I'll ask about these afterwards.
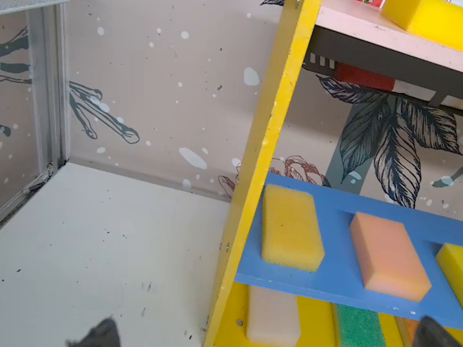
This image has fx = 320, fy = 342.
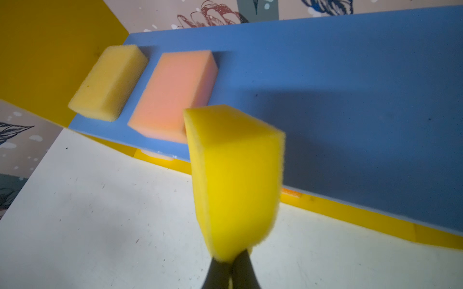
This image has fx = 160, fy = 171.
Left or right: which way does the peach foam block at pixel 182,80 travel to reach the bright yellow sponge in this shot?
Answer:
left
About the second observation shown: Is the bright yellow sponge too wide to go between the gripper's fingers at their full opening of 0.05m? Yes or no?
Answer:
Yes
